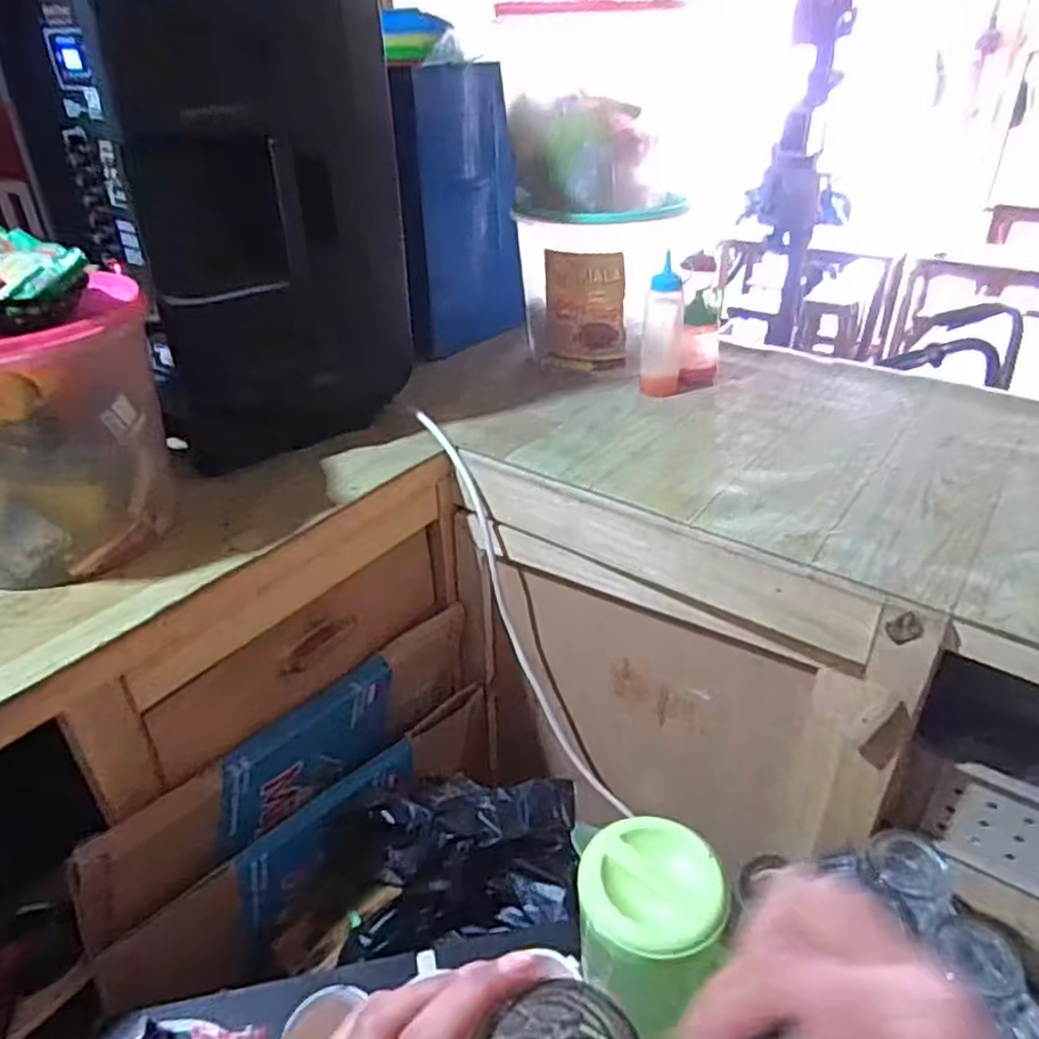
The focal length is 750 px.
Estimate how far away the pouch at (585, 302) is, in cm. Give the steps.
Endpoints: (585, 252), (585, 368)
Physical size ≈ 16.8 cm
Size in the image = 368 − 252 = 116 px
Depth = focal length × physical size / size in the image = 750 × 16.8 / 116 = 108.6 cm
